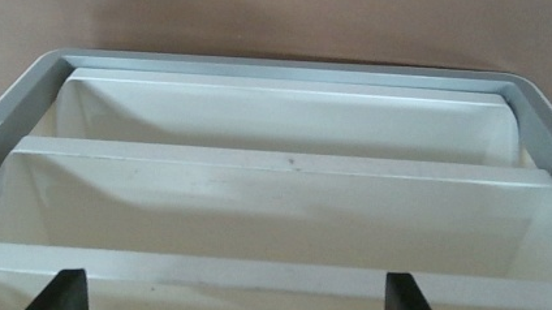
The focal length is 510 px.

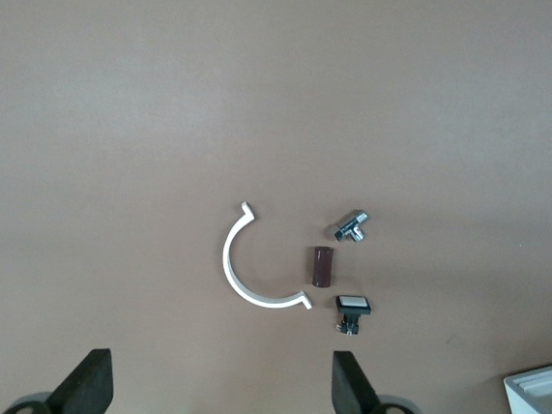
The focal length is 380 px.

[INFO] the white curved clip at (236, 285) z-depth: 60.8 cm
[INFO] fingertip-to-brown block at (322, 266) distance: 44.5 cm
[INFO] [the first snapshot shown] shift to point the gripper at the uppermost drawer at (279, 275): Right: 1.4 cm and up: 0.5 cm
